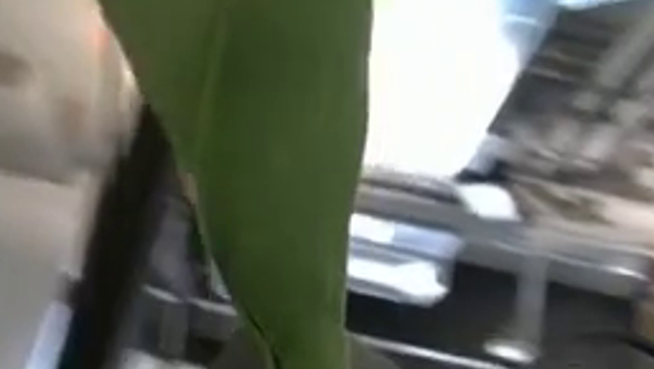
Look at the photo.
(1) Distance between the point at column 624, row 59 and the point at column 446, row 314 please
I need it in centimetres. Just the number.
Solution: 214.4
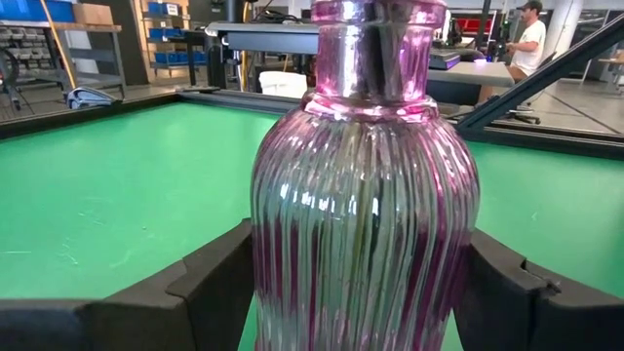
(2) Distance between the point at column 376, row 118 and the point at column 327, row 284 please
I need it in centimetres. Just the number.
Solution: 4.2
